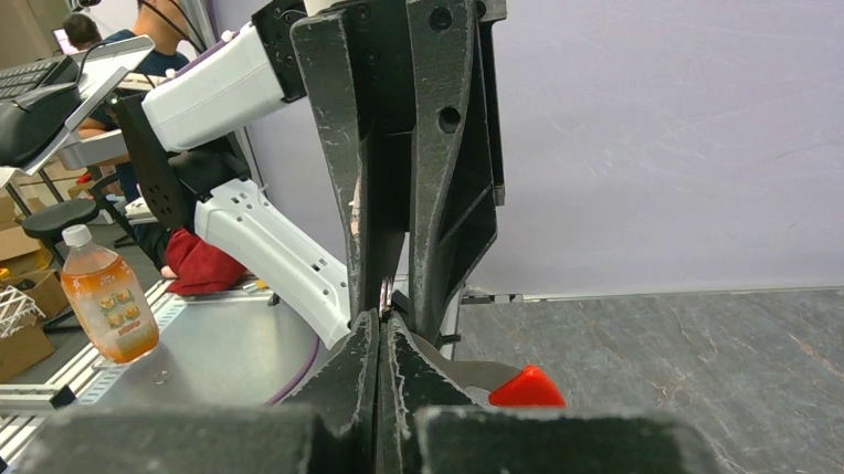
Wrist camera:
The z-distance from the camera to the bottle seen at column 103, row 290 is 625 millimeters.
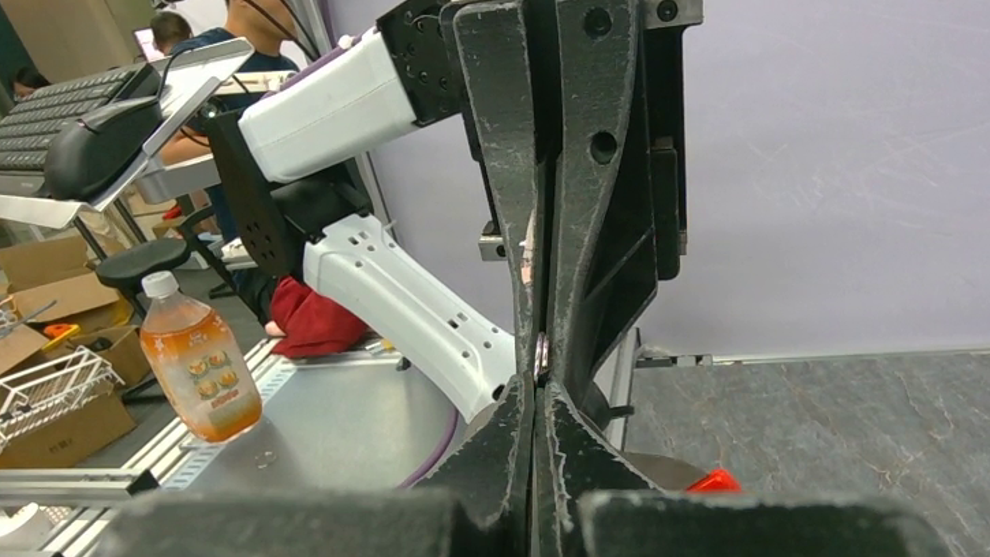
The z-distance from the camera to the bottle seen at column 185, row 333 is 620 millimeters.
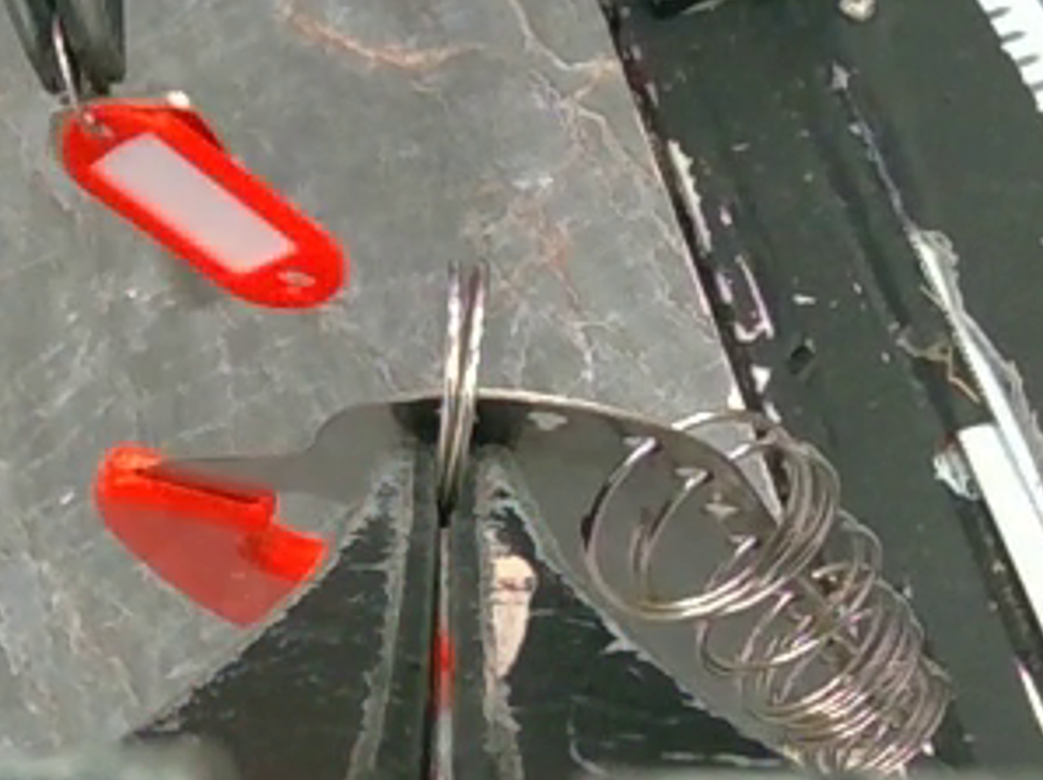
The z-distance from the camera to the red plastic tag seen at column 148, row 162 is 212 millimeters.
